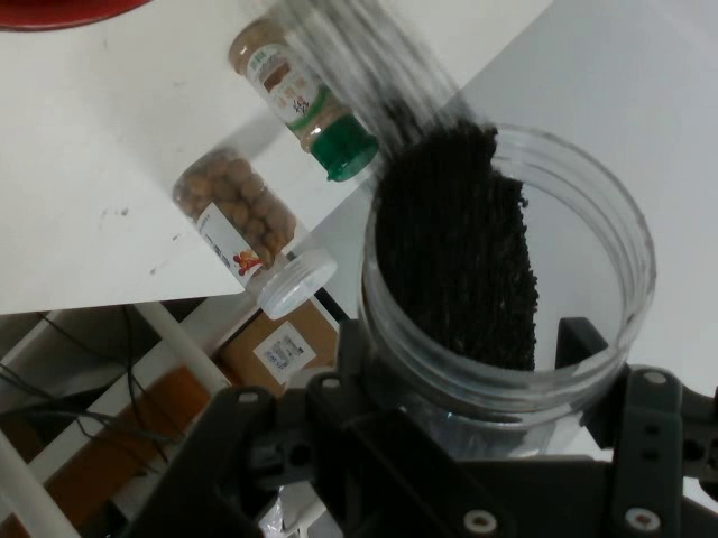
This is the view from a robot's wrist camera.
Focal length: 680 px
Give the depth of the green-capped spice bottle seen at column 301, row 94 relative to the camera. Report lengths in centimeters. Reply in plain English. Looking through the camera, the green-capped spice bottle seen at column 301, row 94 is about 39.1 centimeters away.
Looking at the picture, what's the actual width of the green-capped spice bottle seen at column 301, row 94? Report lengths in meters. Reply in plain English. The width of the green-capped spice bottle seen at column 301, row 94 is 0.031 meters.
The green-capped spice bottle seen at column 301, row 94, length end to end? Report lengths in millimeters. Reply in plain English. At its longest, the green-capped spice bottle seen at column 301, row 94 measures roughly 106 millimeters.
